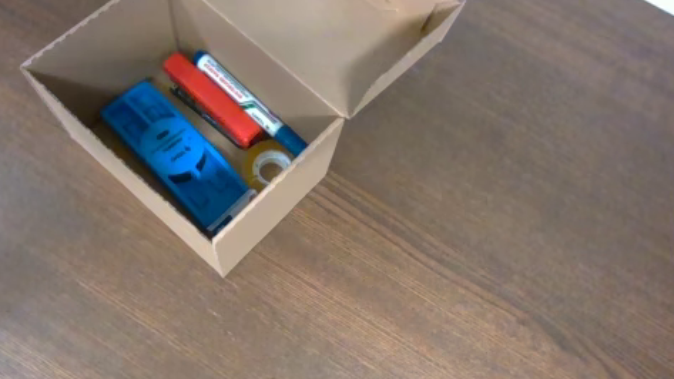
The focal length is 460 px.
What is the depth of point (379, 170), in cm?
43.9
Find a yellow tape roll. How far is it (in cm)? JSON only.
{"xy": [268, 160], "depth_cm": 41.9}
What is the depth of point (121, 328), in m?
0.378
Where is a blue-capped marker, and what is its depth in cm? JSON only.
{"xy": [278, 128], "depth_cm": 39.9}
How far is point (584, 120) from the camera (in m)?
0.476
